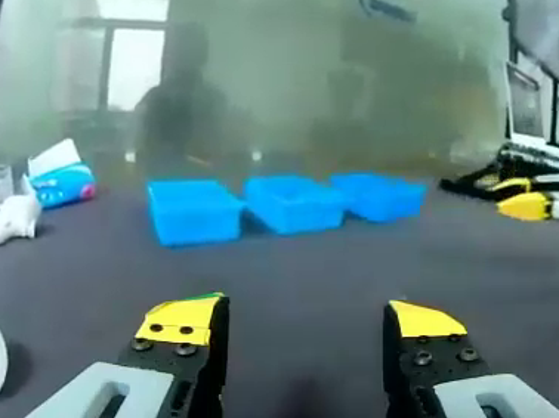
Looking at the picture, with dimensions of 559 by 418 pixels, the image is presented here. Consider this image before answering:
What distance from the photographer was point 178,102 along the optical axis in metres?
0.613

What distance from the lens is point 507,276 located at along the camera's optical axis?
0.309 meters

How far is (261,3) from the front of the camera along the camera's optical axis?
609 millimetres

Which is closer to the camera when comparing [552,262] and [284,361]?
[284,361]

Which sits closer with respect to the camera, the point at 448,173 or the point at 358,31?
the point at 358,31

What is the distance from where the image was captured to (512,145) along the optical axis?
67.3 centimetres

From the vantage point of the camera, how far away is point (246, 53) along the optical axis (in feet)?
2.088

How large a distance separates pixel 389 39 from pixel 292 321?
0.838 meters

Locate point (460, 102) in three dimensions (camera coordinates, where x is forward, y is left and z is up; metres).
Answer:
(0.970, -0.666, 0.383)

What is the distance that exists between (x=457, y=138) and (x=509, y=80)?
0.365 meters

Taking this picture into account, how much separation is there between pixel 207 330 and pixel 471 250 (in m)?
0.431

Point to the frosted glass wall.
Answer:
(272, 21)

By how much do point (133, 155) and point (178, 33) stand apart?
275mm

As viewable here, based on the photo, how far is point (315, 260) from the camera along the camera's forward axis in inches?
14.95

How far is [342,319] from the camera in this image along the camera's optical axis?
263 mm

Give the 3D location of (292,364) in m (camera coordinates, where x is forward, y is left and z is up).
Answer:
(0.209, -0.007, -0.113)

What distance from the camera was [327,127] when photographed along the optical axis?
0.779 metres

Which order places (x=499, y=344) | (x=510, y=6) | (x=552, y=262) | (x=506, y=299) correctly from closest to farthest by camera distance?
(x=499, y=344), (x=506, y=299), (x=552, y=262), (x=510, y=6)
